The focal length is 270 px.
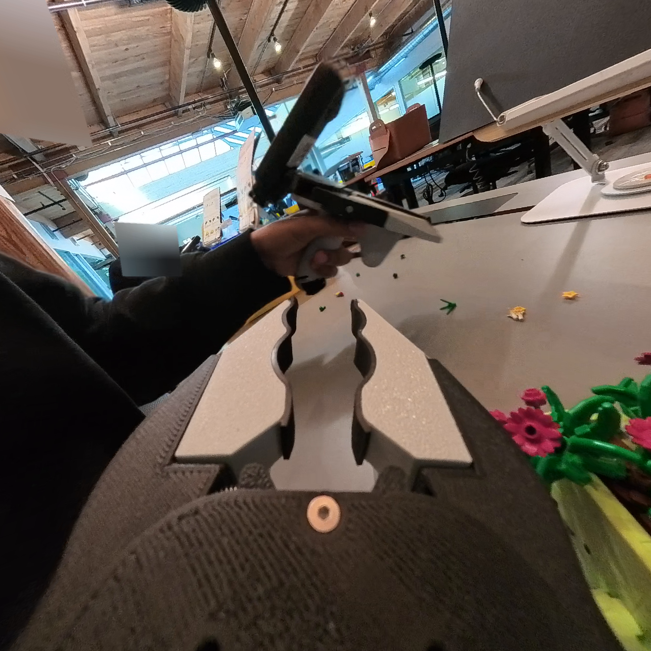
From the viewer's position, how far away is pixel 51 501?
0.194 metres

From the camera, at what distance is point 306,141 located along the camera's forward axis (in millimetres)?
250

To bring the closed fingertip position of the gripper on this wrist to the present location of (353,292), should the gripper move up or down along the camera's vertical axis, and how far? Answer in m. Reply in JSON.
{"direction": "up", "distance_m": 0.042}

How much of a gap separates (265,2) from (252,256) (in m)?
5.698

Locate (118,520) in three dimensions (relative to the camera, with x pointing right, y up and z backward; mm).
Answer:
(-40, -37, -52)

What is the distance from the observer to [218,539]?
47 mm

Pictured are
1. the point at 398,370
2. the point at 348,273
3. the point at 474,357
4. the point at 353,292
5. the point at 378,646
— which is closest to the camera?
the point at 378,646

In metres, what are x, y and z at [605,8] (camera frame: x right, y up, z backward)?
(0.267, 0.301, -0.260)

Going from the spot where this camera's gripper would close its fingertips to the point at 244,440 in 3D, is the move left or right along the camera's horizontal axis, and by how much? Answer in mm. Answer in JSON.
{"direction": "left", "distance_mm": 20}

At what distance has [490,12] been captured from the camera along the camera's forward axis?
14.21 inches

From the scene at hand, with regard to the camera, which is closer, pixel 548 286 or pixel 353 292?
pixel 548 286

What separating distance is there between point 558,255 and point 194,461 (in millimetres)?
382

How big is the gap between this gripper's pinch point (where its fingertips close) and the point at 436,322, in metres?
0.181

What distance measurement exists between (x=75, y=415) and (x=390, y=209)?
0.336 metres

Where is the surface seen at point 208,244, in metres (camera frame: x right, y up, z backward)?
(-1.076, 0.745, -2.515)

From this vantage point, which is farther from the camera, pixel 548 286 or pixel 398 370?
pixel 548 286

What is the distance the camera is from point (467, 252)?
40.2cm

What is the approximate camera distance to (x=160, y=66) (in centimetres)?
427.8

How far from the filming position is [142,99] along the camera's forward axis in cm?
480.7

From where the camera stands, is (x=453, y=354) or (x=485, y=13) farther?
(x=485, y=13)

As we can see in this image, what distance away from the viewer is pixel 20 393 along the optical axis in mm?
209

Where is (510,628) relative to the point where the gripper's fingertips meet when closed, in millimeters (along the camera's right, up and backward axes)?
(26, -57, 114)

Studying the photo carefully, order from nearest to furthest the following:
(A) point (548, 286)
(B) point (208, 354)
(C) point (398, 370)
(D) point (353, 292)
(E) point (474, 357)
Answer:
(C) point (398, 370) → (E) point (474, 357) → (A) point (548, 286) → (B) point (208, 354) → (D) point (353, 292)

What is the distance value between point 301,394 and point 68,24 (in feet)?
15.871

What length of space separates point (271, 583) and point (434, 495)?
0.035 meters

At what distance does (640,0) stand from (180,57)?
5667 mm

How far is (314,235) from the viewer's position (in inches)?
11.13
